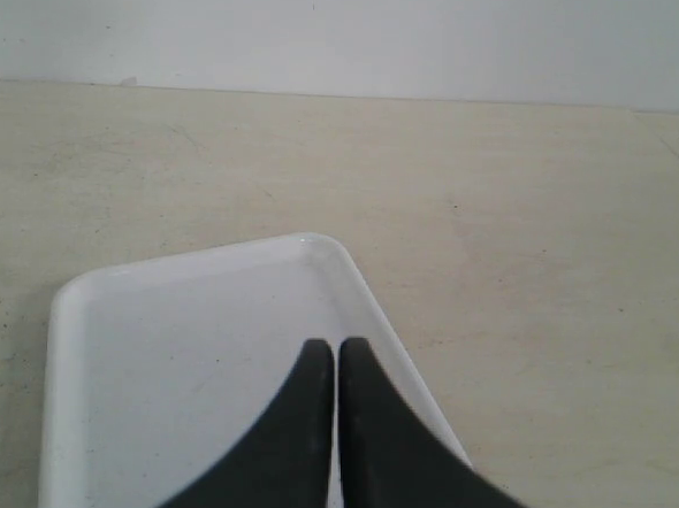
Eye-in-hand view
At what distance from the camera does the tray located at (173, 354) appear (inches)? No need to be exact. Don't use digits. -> Thirteen inches.
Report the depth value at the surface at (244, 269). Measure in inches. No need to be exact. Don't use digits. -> Sixteen inches.
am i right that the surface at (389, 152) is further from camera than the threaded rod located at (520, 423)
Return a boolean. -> Can't see any threaded rod.
